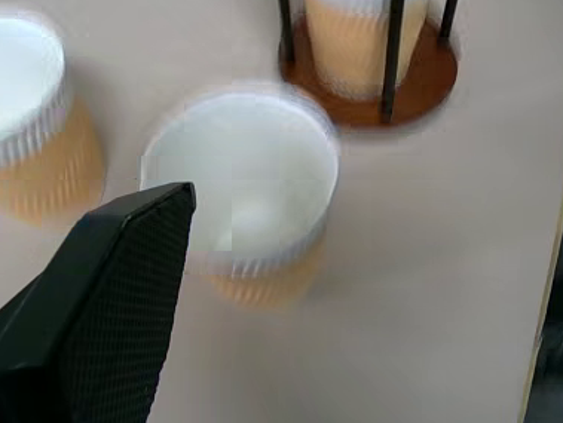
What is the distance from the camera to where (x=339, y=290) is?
0.918 ft

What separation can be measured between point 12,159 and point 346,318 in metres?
0.157

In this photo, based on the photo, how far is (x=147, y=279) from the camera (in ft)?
0.280

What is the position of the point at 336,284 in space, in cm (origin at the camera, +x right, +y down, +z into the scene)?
(2.6, 3.4, 28.1)

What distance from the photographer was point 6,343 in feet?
0.213

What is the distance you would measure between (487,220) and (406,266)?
0.049 m

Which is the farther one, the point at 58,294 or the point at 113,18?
the point at 113,18

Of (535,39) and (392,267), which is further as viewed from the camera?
(535,39)

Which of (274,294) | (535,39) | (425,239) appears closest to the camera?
(274,294)

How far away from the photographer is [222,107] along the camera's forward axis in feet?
0.772

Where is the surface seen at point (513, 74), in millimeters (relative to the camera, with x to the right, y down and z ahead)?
(135, -80, 327)

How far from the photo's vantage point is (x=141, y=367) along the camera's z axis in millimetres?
83

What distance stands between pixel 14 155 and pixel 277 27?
0.183 metres

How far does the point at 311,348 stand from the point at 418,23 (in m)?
0.166

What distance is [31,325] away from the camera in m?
0.066

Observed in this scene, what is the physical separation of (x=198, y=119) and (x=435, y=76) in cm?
15.5

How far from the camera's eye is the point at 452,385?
257mm

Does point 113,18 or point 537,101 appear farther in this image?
point 113,18

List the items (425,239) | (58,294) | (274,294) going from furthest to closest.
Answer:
1. (425,239)
2. (274,294)
3. (58,294)

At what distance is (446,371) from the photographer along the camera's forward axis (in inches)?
10.21

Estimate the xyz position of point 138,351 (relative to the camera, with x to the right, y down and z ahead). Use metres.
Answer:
(-0.019, 0.019, 0.083)

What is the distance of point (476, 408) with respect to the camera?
0.826 ft

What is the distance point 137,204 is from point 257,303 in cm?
17.2
